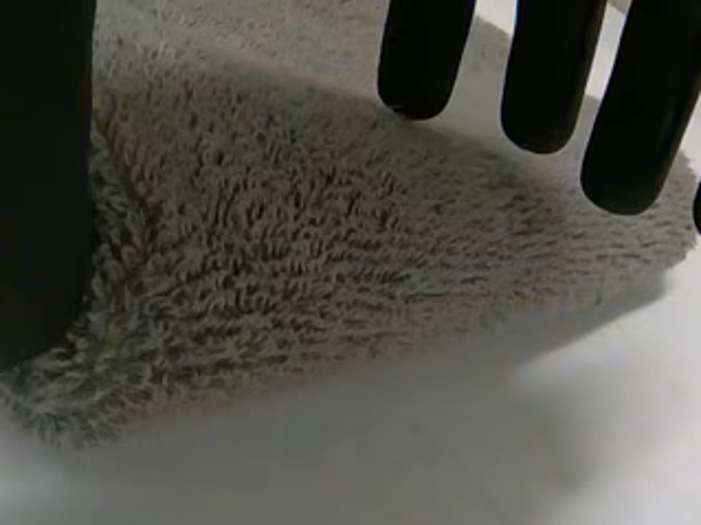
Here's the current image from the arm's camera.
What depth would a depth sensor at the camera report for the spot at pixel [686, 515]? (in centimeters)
About 18.1 centimetres from the camera.

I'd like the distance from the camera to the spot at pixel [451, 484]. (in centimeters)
Close to 15.7 centimetres.

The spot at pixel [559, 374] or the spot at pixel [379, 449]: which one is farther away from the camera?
Farther: the spot at pixel [559, 374]

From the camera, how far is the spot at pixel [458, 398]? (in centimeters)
It's roughly 17.4 centimetres from the lens.

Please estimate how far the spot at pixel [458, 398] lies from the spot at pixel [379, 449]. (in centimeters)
Estimated: 2.5 centimetres.

